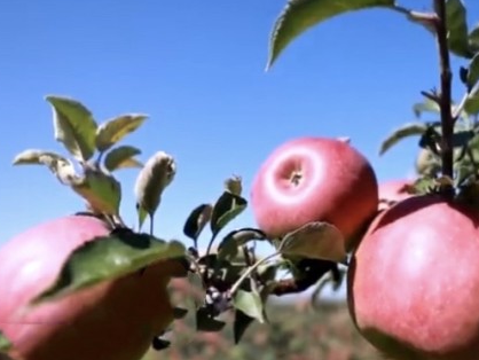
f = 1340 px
[INFO] camera depth of the leaf stem at pixel (250, 272): 24.3 in
[INFO] the apple at pixel (439, 284) distance from viewpoint: 22.7 in
[INFO] lens-to-pixel (235, 275) distance: 24.9 in
[INFO] measured depth of the green leaf at pixel (109, 261): 20.8 in
